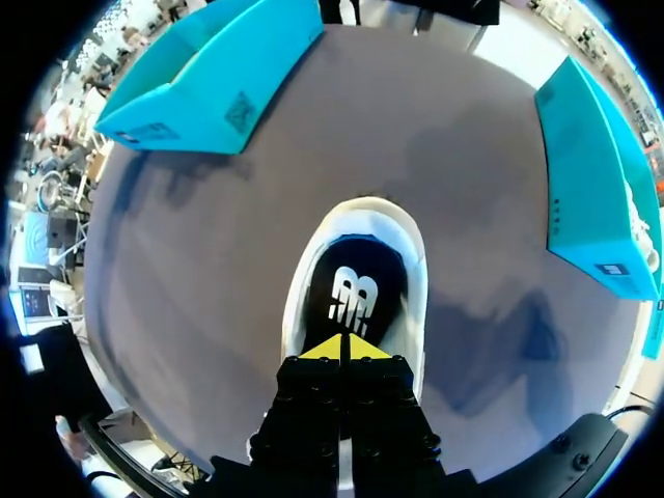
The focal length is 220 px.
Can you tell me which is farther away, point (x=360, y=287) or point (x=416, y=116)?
point (x=416, y=116)
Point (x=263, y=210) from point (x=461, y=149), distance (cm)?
23.7 cm
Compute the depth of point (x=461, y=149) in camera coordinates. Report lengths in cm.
20.9 cm
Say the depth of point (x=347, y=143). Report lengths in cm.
22.0 cm
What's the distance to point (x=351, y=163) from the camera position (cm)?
21.8 cm
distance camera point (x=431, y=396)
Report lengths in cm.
19.7 cm
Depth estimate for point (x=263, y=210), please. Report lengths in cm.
22.3 cm
